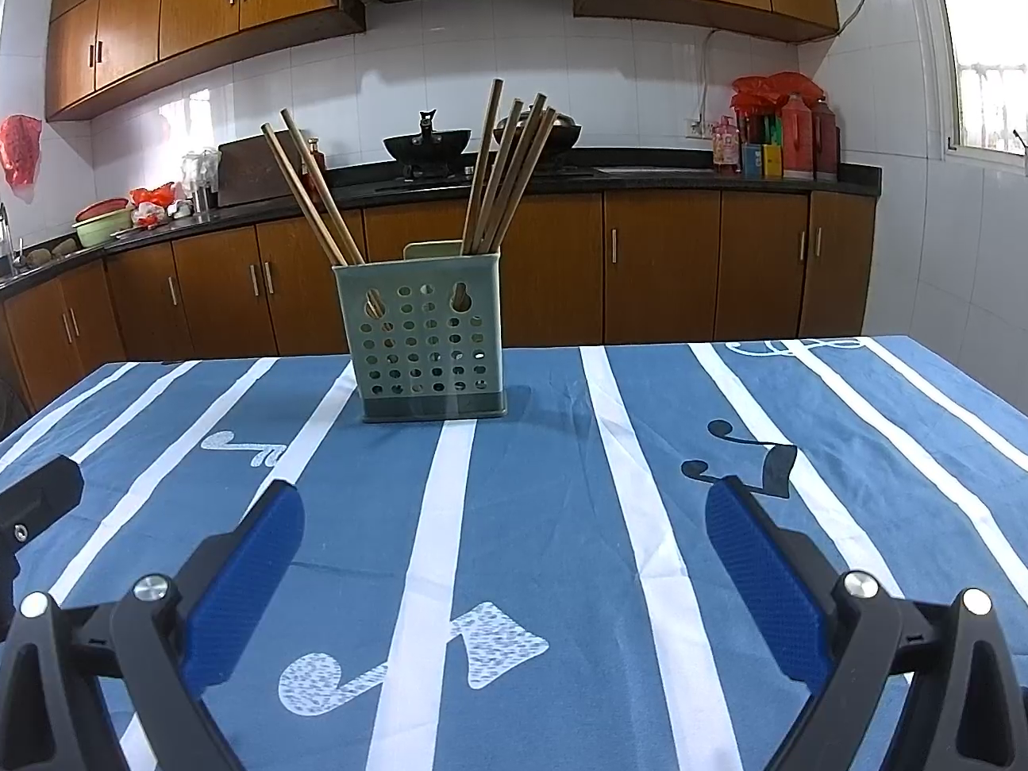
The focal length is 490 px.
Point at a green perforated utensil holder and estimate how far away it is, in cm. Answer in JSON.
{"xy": [426, 360], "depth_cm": 40.5}
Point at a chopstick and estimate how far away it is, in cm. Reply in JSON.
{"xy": [470, 231], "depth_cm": 35.9}
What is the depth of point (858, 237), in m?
1.528
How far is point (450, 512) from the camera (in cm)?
31.0
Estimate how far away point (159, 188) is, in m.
1.793
